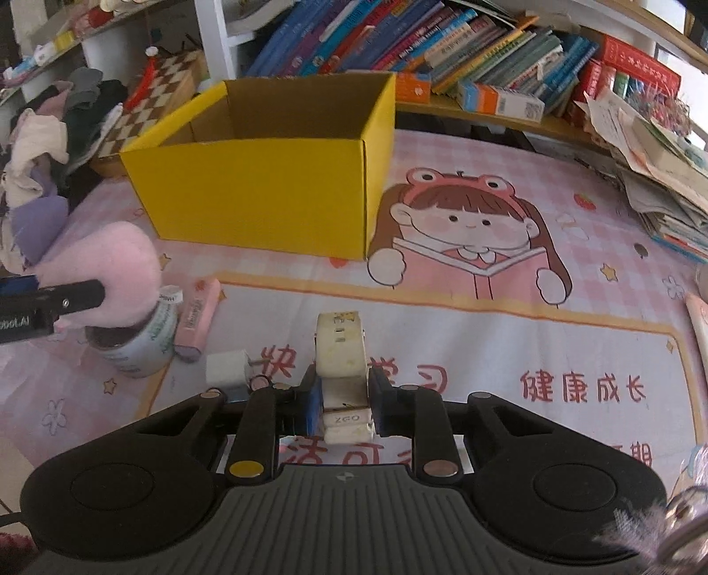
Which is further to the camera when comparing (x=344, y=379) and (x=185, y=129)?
(x=185, y=129)

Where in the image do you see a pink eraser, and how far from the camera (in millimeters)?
(199, 319), 246 millimeters

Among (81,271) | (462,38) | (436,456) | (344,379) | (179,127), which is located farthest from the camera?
(462,38)

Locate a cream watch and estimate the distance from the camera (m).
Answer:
(341,354), 0.125 m

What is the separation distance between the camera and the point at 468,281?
0.911 feet

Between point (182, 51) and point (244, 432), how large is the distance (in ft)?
2.37

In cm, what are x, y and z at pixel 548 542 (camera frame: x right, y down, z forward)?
(3.2, 3.8, 3.3)

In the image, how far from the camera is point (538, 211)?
33.9cm

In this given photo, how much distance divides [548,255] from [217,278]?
0.33 m

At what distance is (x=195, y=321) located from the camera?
245 mm

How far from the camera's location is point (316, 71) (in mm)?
499

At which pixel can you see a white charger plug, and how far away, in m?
(226, 369), 0.208 m

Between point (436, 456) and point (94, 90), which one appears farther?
point (94, 90)

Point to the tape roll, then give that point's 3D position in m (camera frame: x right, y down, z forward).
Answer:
(137,350), at (-0.151, 0.041, 0.209)

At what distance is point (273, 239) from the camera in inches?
11.68

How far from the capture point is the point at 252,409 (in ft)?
0.27

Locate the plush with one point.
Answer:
(115, 274)

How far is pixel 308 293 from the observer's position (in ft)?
0.91

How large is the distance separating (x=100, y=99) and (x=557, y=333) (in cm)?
83.4

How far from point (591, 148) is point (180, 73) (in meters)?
0.74

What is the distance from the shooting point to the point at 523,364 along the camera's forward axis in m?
0.22

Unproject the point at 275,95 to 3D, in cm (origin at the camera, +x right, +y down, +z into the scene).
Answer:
(-8.8, -26.5, 37.8)
